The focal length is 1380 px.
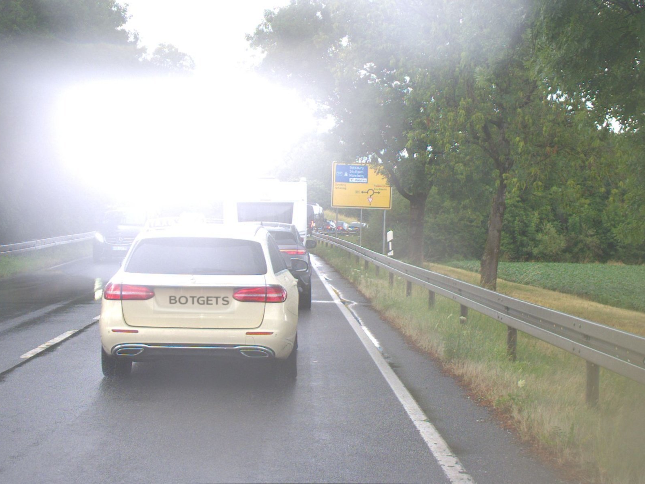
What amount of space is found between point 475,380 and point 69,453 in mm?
5173

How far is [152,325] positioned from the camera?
12005 mm

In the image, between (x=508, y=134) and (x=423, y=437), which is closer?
(x=423, y=437)

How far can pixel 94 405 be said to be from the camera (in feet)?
38.7

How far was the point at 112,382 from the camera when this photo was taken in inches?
467

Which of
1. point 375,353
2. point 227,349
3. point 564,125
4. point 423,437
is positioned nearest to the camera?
point 423,437

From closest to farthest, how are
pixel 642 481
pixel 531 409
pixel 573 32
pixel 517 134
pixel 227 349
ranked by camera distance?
1. pixel 642 481
2. pixel 531 409
3. pixel 227 349
4. pixel 573 32
5. pixel 517 134

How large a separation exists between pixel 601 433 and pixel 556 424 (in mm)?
339

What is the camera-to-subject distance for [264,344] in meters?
12.0

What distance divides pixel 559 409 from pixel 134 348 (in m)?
3.69

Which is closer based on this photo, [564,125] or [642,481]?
[642,481]

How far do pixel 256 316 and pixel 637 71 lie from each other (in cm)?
700

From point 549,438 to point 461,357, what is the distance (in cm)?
544

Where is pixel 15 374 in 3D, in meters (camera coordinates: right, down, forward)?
(-2.97, 1.27, 13.31)

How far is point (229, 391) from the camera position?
1228 cm

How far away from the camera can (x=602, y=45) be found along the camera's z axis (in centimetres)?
1475

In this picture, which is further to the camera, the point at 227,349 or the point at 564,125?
the point at 564,125

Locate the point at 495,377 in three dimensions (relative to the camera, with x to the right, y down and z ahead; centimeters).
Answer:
(163, 126, 1304)

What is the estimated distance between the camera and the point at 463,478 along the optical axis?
8464 mm

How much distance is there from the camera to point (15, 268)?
119 ft

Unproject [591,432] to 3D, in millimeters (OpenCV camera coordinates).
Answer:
(1884, 1326, 9712)

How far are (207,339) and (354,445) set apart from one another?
9.19 ft

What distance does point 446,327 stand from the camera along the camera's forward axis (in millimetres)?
18394
